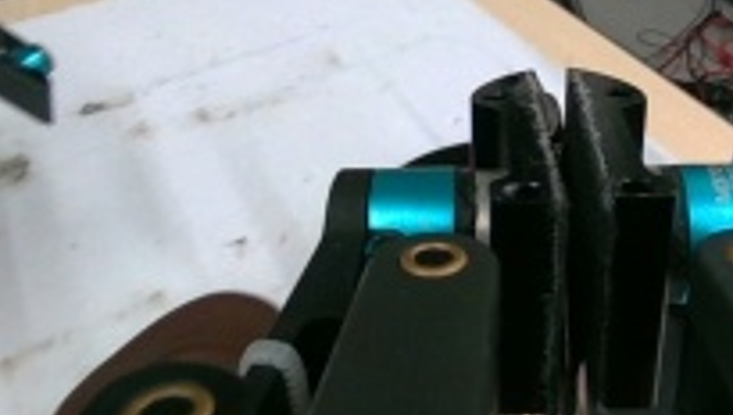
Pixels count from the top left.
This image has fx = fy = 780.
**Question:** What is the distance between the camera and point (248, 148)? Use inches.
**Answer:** Approx. 19.2 inches.

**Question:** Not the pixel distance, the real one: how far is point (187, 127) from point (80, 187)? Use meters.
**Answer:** Approx. 0.072 meters.

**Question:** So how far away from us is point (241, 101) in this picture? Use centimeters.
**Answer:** Approx. 52.3 centimeters.

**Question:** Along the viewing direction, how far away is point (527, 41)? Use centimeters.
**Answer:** Approx. 56.7 centimeters.

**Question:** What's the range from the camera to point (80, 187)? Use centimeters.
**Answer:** Approx. 47.3 centimeters.

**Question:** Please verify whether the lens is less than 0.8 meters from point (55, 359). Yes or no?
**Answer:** Yes.

